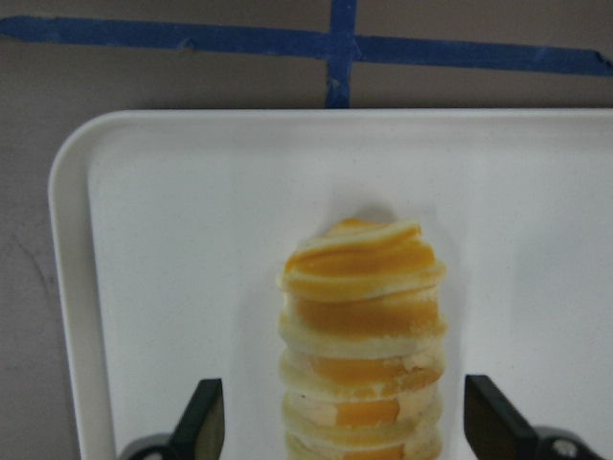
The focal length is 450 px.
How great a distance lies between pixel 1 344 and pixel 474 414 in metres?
0.201

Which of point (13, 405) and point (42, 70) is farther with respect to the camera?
point (13, 405)

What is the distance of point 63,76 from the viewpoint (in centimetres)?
17.8

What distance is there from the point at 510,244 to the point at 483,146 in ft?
0.147

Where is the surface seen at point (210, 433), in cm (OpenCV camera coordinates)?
(-2.8, 5.9, 12.9)

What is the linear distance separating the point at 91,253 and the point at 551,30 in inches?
8.27

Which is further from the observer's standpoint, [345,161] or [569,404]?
[569,404]

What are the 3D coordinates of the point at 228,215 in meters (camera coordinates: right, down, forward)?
(-0.034, -0.006, 0.188)

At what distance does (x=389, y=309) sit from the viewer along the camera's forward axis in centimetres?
15.9

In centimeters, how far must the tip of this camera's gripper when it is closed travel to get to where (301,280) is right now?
4.2

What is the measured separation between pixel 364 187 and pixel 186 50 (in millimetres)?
90

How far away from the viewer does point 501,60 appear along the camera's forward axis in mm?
179

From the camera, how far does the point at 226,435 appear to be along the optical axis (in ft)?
0.688

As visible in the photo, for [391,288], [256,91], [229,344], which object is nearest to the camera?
[391,288]

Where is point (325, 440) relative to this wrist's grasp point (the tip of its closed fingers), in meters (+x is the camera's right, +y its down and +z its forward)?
(-0.006, 0.020, 0.004)

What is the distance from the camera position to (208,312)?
0.197m

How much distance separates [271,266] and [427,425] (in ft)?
0.289

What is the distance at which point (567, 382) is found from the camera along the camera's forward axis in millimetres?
206

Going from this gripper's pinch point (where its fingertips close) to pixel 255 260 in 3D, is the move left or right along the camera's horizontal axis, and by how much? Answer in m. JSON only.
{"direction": "left", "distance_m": 0.035}

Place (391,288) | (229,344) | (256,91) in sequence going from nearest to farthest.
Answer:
(391,288), (256,91), (229,344)

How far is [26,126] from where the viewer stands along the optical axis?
18.1 cm

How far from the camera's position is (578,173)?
18.7 cm

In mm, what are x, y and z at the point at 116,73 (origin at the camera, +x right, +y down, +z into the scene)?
(-77, -63, 178)

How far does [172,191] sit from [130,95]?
4.1cm

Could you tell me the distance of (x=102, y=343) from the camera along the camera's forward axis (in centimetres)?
19.9

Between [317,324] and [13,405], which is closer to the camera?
[317,324]

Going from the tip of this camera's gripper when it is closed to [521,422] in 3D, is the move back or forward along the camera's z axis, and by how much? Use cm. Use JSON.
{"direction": "back", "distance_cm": 4.4}
